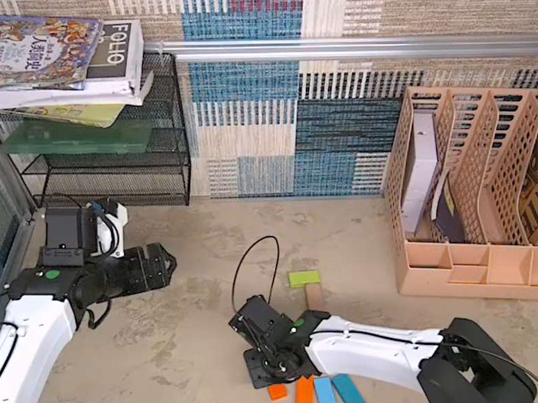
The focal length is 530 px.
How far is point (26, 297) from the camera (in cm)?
57.2
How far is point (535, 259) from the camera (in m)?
1.015
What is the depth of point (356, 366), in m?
0.636
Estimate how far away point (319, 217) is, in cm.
121.7
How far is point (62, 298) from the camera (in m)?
0.573
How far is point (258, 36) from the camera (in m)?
0.958
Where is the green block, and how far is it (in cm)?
(298, 279), 108.8 cm
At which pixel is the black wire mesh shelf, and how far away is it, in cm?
(150, 177), 121.4 cm
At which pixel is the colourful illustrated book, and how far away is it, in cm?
(25, 54), 82.6 cm
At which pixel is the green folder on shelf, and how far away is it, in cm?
(30, 136), 101.2 cm
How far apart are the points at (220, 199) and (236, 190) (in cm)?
4.9
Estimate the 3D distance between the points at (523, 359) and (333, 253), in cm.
41.3
